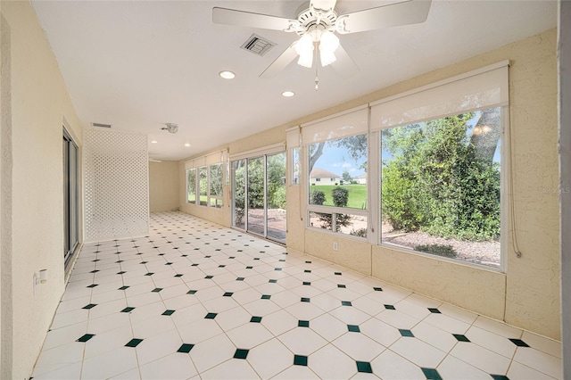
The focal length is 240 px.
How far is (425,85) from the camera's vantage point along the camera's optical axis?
2805 millimetres

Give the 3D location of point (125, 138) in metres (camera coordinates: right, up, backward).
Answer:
(-3.87, 1.24, -5.79)

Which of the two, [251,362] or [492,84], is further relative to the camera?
[492,84]

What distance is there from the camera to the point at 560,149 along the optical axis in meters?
0.51

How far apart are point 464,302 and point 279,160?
13.2 ft

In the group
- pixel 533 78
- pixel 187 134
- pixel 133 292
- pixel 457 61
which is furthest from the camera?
pixel 187 134

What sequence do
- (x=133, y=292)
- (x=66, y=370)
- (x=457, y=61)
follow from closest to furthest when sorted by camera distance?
(x=66, y=370)
(x=457, y=61)
(x=133, y=292)

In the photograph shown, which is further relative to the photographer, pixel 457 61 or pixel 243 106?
pixel 243 106

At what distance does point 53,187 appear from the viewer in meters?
2.44

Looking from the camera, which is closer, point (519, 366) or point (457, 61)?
point (519, 366)

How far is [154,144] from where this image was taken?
7379mm

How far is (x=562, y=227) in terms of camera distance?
0.51m

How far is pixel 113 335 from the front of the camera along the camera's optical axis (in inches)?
85.0

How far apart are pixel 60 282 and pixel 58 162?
140cm

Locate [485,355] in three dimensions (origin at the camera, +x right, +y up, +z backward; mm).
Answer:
(1607, -1328, -1921)

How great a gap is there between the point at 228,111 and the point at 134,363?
3.59 metres

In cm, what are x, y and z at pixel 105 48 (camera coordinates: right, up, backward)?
(-171, 135, -228)

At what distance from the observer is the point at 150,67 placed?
2619mm

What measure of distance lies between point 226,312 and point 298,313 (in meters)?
0.77

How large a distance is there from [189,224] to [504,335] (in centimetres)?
782

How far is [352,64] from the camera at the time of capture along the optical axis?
1.94 meters

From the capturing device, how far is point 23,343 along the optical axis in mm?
1599

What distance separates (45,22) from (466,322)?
4.58 meters
